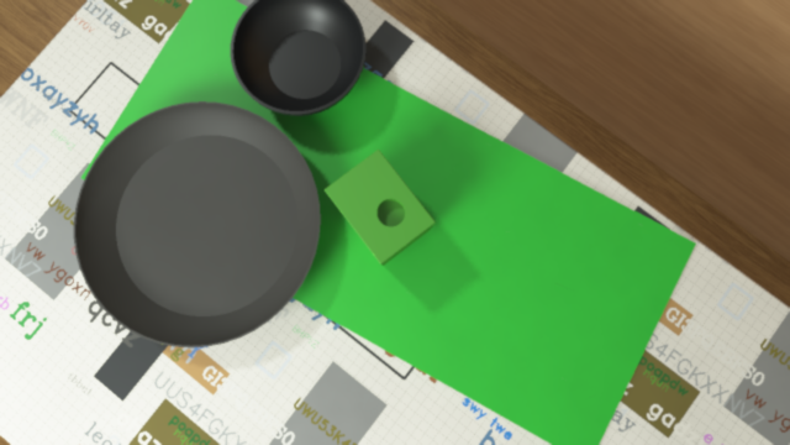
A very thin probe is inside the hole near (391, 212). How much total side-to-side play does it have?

0.02 m

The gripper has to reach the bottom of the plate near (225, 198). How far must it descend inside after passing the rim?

0.02 m

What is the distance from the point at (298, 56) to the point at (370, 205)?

0.17 m

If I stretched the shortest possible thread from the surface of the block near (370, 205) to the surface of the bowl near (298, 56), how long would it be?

0.06 m

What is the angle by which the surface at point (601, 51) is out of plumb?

0 deg

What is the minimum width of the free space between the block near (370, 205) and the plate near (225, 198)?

0.01 m

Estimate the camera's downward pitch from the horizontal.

84 deg

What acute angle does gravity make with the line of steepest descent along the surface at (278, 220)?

90 deg

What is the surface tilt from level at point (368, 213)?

0 deg

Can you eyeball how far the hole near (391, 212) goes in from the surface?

0.01 m

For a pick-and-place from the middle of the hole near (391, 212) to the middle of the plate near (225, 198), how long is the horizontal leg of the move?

0.16 m

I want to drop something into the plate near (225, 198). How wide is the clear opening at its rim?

0.20 m

